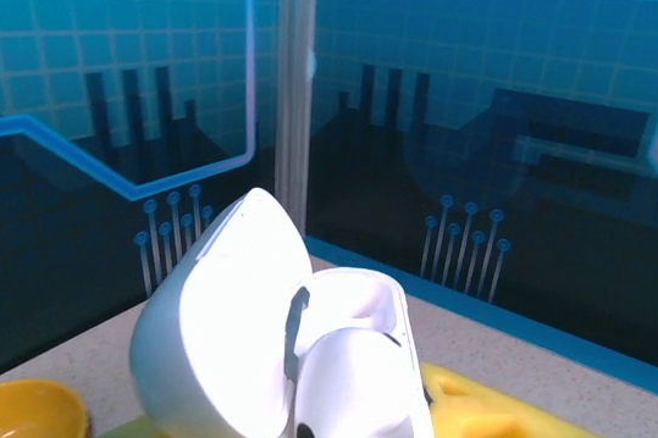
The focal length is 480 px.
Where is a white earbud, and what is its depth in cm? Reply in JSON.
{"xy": [355, 394], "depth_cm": 5.7}
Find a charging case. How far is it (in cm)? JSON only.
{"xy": [220, 342], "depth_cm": 5.3}
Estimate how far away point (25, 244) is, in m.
0.490
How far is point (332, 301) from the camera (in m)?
0.096
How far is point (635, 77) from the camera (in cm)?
51.0
